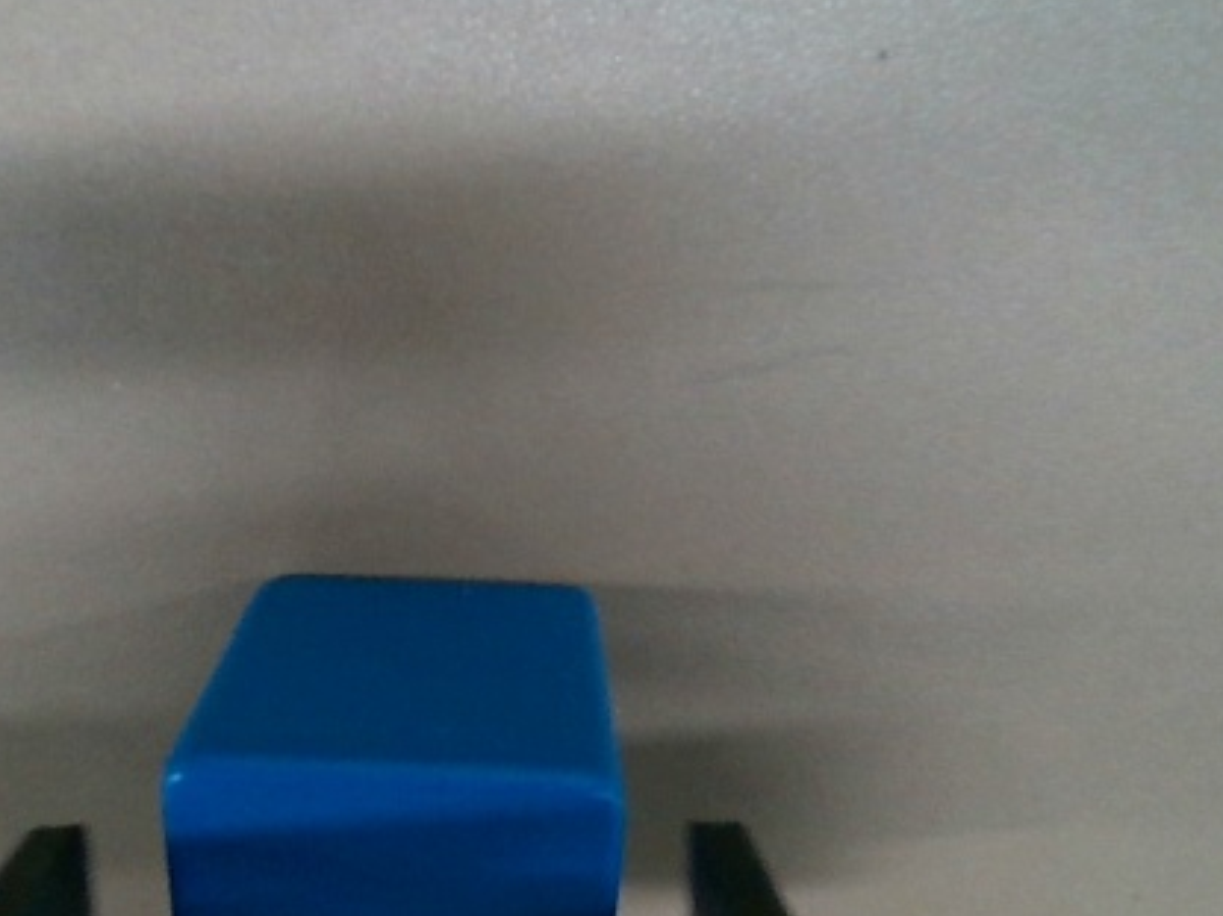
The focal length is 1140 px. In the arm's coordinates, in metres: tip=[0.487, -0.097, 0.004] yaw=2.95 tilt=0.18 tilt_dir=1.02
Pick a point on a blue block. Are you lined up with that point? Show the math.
Blue block: at (393, 814)
Spot straight below the gripper: (388, 852)
Error right in the picture ≈ 0.005 m
Error up in the picture ≈ 0.028 m
Picture right, in the arm's axes = (cos(yaw), sin(yaw)) = (cos(2.95), sin(2.95)) = (-0.982, 0.190)
Picture up, in the arm's axes = (-sin(yaw), cos(yaw)) = (-0.190, -0.982)
Move = error right × picture right + error up × picture up = 0.005 × (-0.982, 0.190) + 0.028 × (-0.190, -0.982) = (-0.010, -0.027) m
Target = tip + move = (0.487, -0.097) + (-0.010, -0.027) = (0.477, -0.124) m
Length of the move = √((-0.010)² + (-0.027)²) = 0.029 m
Lined up (within 0.02 m)? 0.029 ≥ 0.02, so no
